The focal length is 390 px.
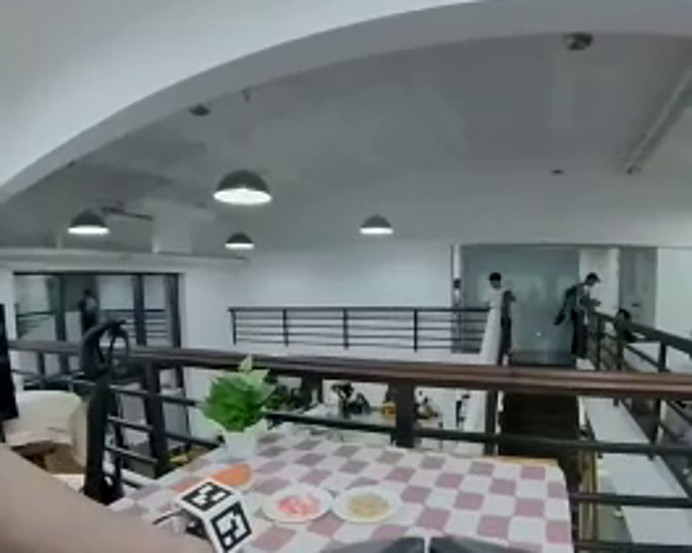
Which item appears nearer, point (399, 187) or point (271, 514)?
point (271, 514)

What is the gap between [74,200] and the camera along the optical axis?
18.025 feet

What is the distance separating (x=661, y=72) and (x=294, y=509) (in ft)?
15.46

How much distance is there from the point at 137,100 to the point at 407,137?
4.15 meters

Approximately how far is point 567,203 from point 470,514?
20.953 ft

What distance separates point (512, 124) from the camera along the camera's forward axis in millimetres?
4779

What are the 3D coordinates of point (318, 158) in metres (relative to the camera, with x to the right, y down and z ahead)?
(-0.445, -1.822, 6.238)

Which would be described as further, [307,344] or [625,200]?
[307,344]

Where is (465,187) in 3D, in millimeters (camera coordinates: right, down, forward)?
(1975, -1559, 6569)

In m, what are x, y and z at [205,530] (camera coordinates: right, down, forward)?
(-0.196, 0.320, 0.449)

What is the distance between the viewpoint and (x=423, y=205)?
6847 mm

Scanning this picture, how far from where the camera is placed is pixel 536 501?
72.9cm

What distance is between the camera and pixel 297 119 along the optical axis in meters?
5.07

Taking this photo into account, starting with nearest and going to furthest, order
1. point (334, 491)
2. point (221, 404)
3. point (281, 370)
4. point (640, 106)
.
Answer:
point (334, 491) < point (221, 404) < point (281, 370) < point (640, 106)

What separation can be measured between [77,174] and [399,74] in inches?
185.54

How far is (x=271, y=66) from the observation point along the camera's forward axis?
1.60 meters

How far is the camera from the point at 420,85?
420.0 centimetres

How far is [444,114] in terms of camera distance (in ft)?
15.61

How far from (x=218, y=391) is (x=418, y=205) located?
6.25 m

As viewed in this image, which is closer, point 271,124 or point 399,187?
point 271,124

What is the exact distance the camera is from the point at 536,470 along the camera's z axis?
0.89m

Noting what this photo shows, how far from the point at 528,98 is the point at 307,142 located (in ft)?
9.83

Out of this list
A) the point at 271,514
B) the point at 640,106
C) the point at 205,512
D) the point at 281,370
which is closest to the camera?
the point at 205,512
